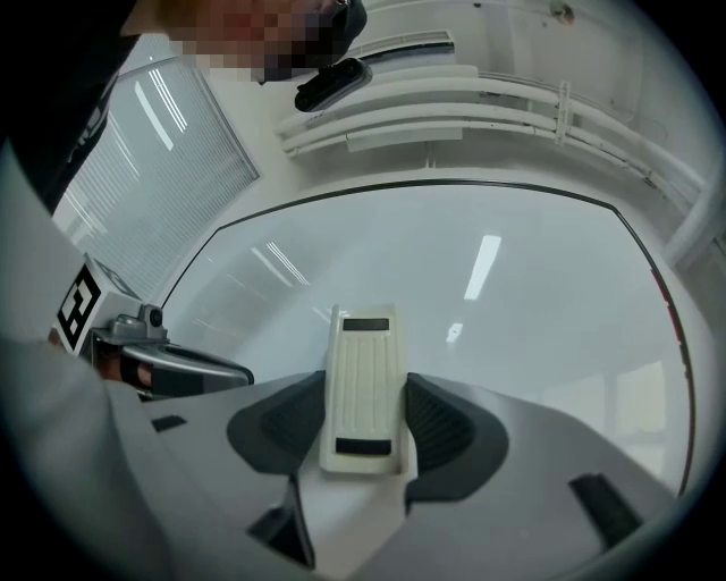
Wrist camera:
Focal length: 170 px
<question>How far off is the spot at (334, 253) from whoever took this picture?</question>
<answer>23.2 cm</answer>
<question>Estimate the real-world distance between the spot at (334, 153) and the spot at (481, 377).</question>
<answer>197.3 cm</answer>
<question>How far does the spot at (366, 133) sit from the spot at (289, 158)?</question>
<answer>71.0 cm</answer>
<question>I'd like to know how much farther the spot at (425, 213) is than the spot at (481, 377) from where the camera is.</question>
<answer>12.3 cm</answer>
